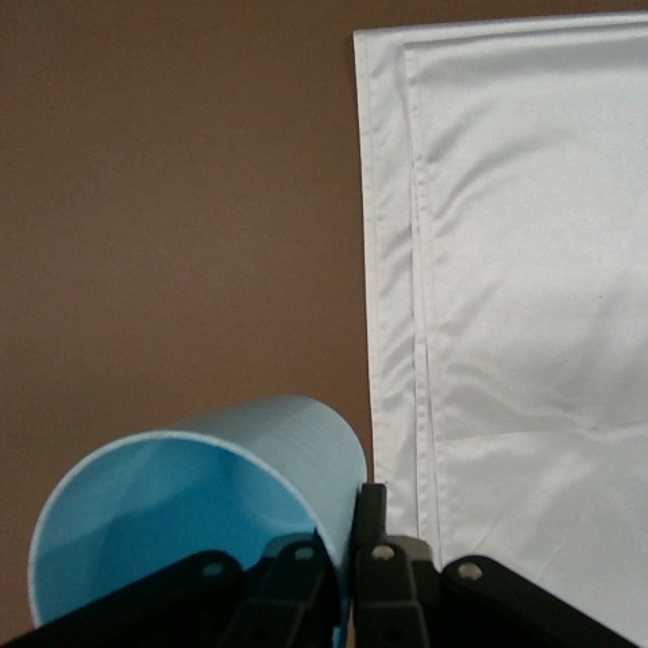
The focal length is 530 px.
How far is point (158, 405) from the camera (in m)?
0.500
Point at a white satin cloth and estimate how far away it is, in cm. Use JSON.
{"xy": [590, 185], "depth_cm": 46.9}
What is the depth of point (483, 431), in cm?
49.6
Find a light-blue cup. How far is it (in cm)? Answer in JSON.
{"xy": [230, 479], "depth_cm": 20.3}
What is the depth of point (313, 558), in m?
0.116
